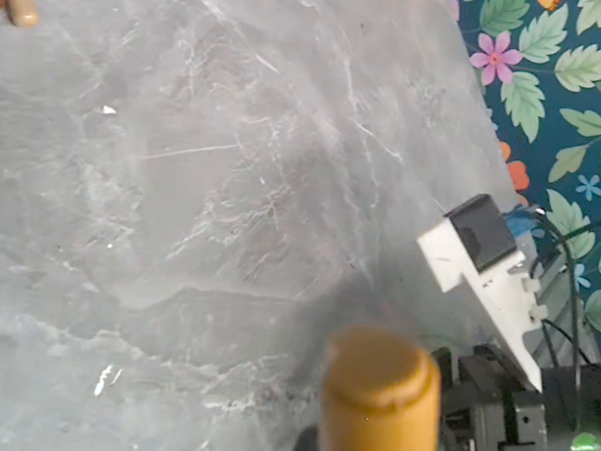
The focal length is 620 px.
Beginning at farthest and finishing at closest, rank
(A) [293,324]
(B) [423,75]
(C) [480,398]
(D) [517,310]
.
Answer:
(B) [423,75] → (A) [293,324] → (D) [517,310] → (C) [480,398]

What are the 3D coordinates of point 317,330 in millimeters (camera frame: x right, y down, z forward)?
(12, 55, 385)

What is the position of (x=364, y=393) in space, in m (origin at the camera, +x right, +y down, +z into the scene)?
(0.007, 0.015, 0.064)

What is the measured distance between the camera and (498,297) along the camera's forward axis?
31.3 cm

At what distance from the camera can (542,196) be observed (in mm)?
705

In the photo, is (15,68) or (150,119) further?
(150,119)

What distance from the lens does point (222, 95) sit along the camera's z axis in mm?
367

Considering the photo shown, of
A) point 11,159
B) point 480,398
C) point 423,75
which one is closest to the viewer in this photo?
point 11,159

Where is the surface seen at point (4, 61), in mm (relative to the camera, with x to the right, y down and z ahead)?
(-126, -68, 279)

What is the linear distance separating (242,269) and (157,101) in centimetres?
9.5

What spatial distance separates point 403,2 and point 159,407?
40.1 centimetres

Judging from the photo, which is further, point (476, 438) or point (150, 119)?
point (150, 119)

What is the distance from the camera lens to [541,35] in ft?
2.154

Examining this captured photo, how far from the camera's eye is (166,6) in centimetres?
34.8

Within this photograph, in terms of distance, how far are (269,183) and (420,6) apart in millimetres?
298

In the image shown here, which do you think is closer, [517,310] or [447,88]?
[517,310]

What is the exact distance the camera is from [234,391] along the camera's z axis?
33.4cm

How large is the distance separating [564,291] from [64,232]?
1.832 ft

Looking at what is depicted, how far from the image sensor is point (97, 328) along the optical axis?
0.289 meters

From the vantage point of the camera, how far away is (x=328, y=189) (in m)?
0.421

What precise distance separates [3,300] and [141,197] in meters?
0.075

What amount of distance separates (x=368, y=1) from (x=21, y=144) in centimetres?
32.6

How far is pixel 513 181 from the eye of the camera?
2.129 ft
